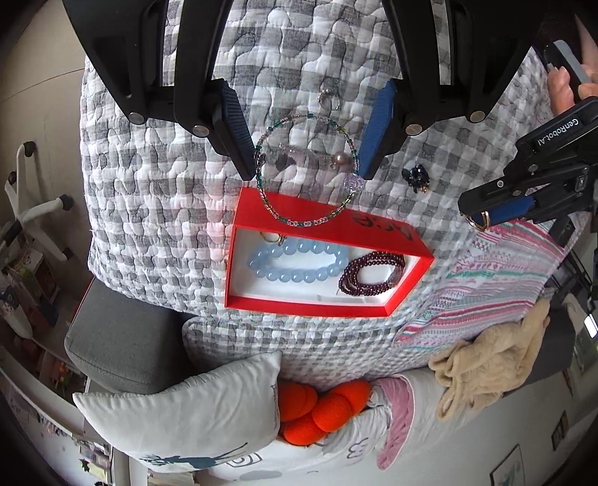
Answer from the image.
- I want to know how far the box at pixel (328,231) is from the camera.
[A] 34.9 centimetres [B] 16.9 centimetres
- B
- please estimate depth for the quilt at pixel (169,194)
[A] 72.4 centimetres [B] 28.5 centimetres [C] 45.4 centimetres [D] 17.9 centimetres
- D
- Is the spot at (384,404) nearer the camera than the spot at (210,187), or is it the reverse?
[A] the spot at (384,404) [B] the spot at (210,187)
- B
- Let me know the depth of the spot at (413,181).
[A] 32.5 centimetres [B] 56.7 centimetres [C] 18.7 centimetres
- C
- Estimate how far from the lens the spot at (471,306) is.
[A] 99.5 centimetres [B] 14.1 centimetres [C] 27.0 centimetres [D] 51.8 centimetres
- D
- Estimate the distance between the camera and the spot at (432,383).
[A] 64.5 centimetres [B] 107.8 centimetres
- A
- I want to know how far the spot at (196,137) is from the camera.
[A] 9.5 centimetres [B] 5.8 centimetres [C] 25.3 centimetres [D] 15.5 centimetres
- D
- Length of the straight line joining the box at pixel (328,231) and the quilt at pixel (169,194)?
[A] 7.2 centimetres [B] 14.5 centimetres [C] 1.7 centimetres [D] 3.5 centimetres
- B
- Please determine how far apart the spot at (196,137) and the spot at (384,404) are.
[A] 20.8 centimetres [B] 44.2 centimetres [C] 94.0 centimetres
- C
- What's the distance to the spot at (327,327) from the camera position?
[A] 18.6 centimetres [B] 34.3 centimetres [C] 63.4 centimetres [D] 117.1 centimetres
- B
